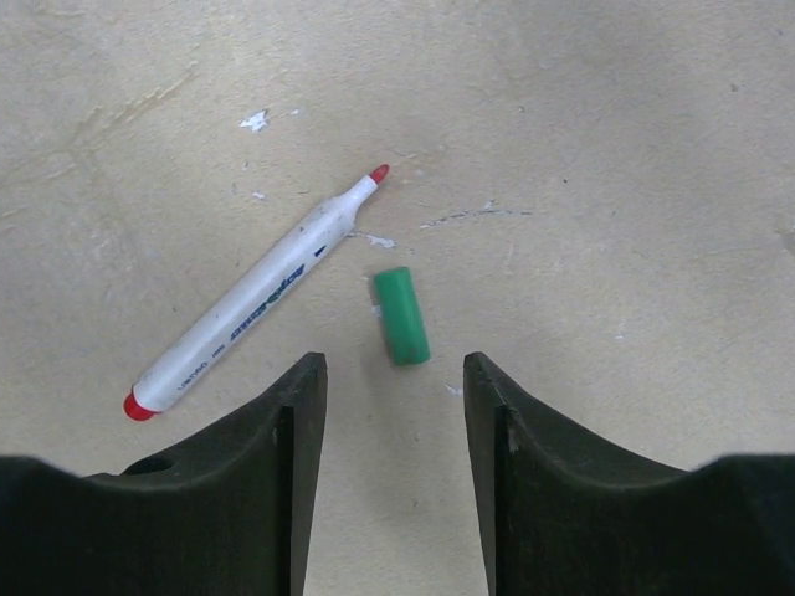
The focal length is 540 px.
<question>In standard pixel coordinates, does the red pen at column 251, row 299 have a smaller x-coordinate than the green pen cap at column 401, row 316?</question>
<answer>Yes.</answer>
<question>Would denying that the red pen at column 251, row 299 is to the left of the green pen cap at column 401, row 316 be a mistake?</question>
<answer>Yes.</answer>
